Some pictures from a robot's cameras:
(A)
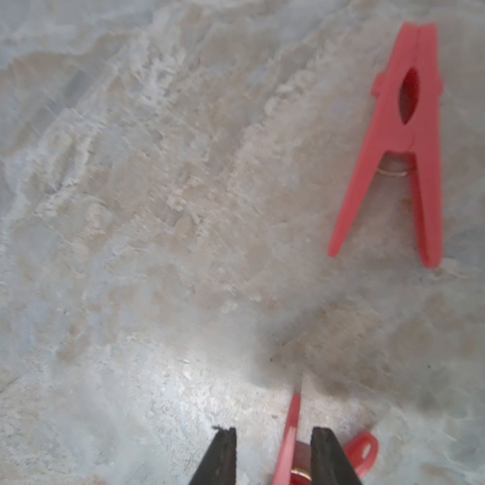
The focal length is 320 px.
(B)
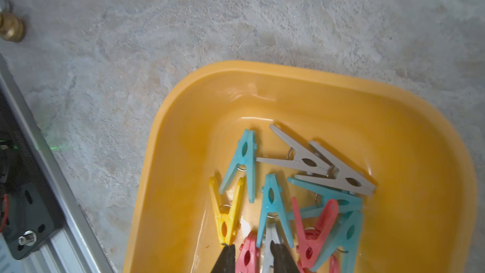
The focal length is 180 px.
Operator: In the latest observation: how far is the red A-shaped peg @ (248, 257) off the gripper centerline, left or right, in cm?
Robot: left by 0.6
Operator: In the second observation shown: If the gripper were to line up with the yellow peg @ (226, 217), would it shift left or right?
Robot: left
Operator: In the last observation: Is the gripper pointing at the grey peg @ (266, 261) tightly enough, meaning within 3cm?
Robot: no
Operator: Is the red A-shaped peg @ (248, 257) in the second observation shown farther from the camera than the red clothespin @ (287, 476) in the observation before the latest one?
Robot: yes
